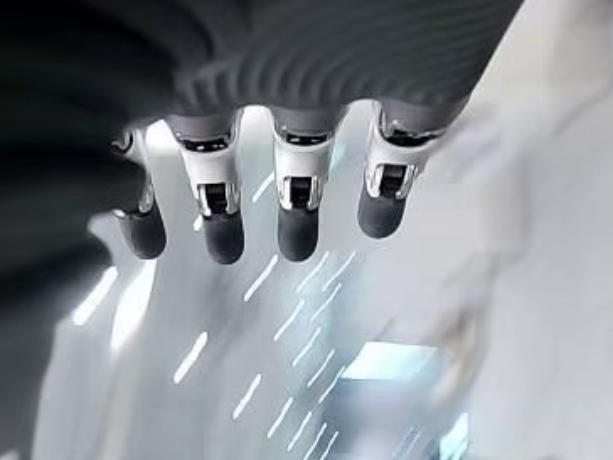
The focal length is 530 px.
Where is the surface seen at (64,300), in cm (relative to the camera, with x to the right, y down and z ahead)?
(-3.0, 0.9, 6.3)

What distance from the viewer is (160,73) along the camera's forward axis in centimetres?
6.1

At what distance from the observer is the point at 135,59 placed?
0.189 feet

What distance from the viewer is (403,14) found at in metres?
0.069

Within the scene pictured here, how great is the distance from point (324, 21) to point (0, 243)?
0.045m

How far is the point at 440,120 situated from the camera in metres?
0.106

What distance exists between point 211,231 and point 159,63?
0.414 ft

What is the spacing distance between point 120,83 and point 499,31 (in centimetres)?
5.0

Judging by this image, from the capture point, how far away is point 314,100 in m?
0.085

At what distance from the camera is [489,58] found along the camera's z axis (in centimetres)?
8.6

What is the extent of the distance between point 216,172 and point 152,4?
98mm

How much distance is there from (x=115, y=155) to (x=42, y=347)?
0.027 metres

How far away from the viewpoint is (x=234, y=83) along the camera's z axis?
77 mm

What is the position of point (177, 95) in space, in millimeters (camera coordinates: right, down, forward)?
(-17, -17, 70)

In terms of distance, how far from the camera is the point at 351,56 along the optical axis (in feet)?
0.250

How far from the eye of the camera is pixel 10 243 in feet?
0.177

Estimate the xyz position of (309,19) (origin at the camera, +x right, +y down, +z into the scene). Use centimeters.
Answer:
(0.0, -2.4, 6.7)
